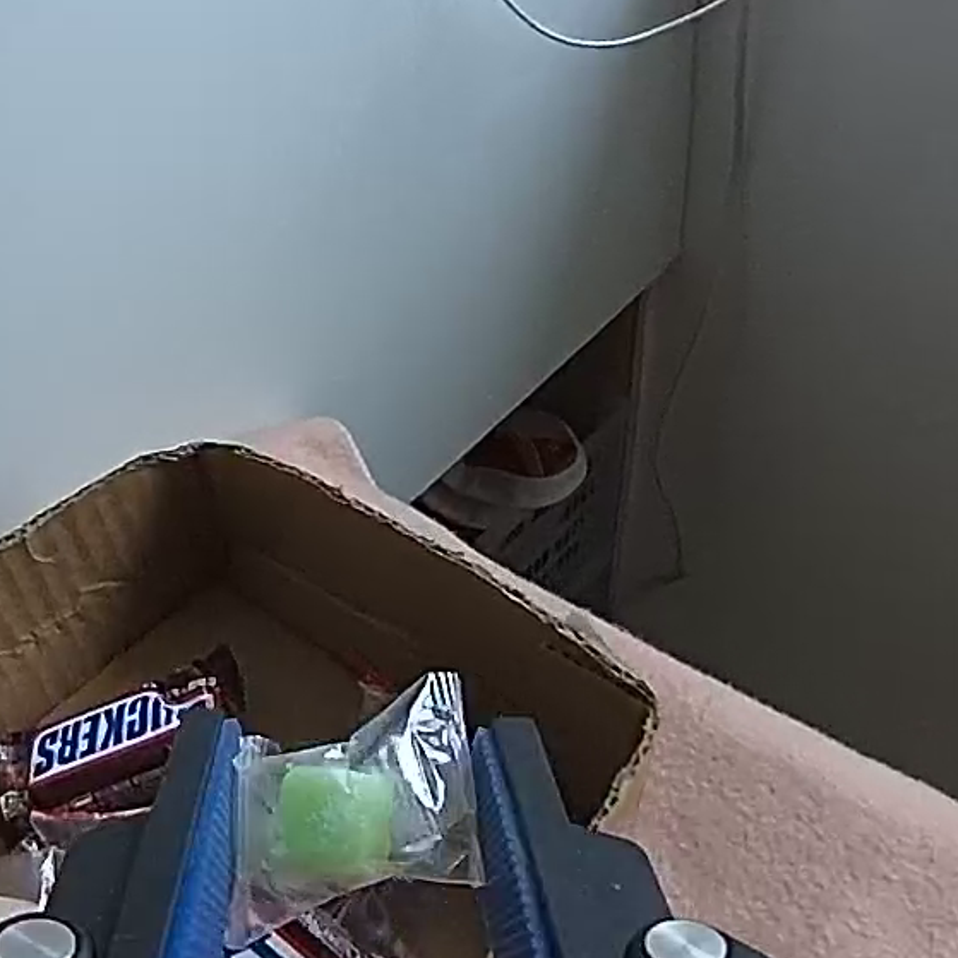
Query: Suppose the image were accidentally flipped left-to-right. On which side of centre would the green candy at [333, 814] then be, left or right?
Result: right
Query: Where would you grab the green candy at [333, 814], its right or left side, to pull it in toward the middle of the image?
Result: right
Query: From the viewpoint of someone looking out from the camera, is the cardboard box at [189, 550] on their right or left?
Result: left
